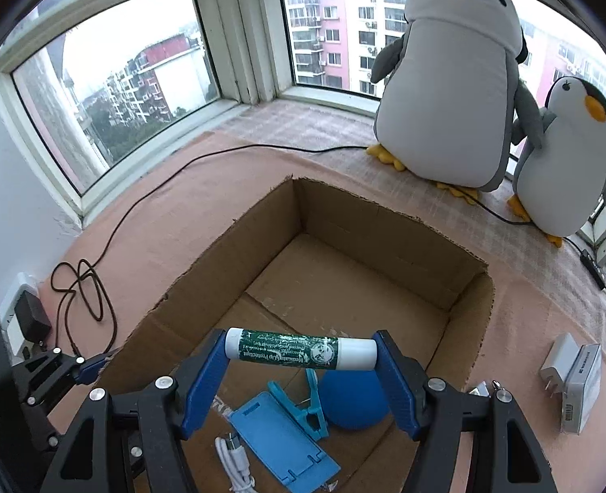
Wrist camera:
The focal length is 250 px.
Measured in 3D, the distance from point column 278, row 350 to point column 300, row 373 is 2.8 in.
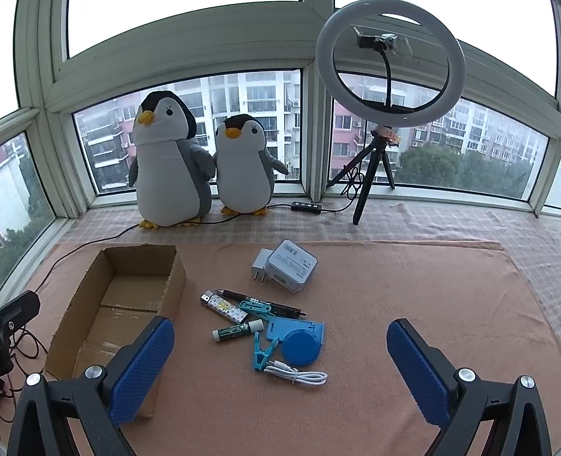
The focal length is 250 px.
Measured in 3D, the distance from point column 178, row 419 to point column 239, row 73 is 24.8 in.
